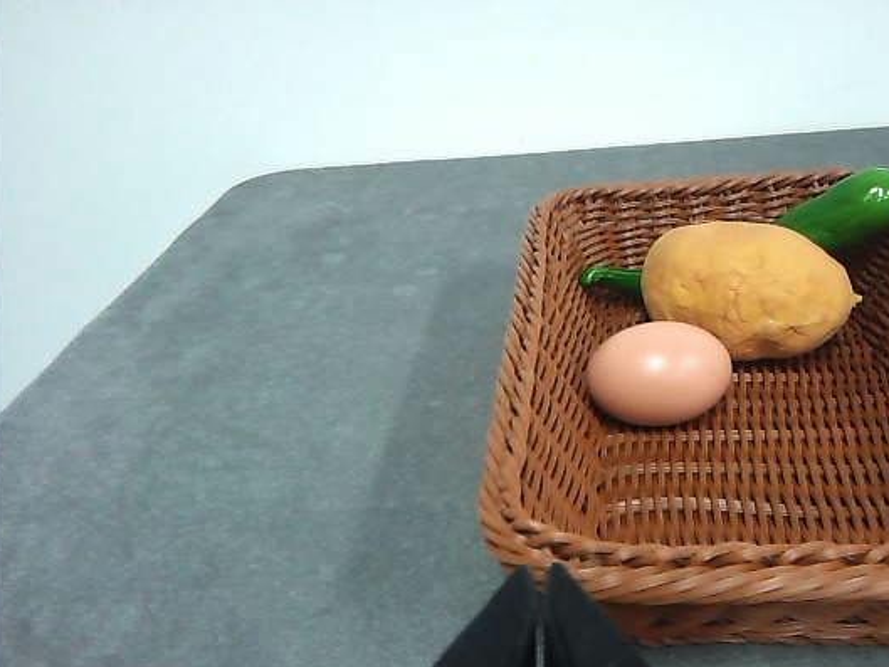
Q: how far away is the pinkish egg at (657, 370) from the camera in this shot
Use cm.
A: Roughly 30.2 cm from the viewpoint.
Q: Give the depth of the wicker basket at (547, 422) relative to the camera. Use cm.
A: Its depth is about 27.1 cm.
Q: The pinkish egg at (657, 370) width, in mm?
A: roughly 59 mm
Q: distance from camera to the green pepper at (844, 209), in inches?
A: The green pepper at (844, 209) sits about 14.5 in away.
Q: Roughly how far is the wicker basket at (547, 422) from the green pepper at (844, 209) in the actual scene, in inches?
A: About 7.9 in, straight-line.
